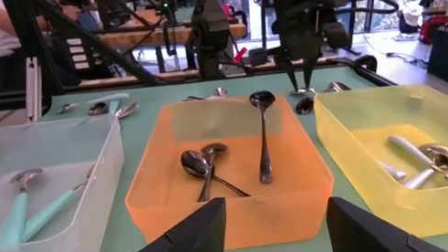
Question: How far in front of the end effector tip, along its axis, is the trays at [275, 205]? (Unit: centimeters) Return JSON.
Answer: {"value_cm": 14.0}

